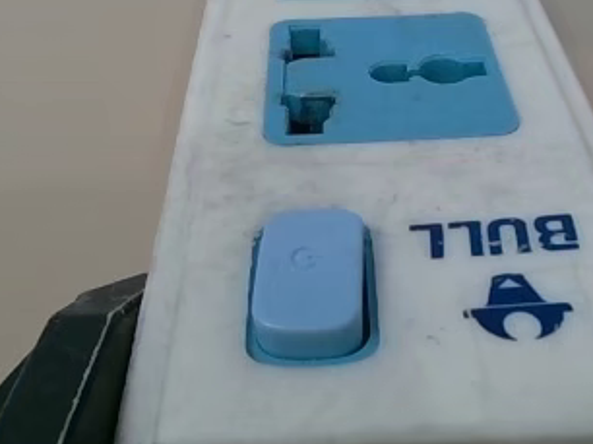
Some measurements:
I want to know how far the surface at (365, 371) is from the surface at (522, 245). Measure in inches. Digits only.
0.9

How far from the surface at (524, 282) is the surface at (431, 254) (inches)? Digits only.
0.4

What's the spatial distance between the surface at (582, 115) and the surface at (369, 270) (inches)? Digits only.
1.6

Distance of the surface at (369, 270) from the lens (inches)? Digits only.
3.0

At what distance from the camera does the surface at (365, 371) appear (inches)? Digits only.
2.7

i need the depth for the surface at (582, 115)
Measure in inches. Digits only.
3.8

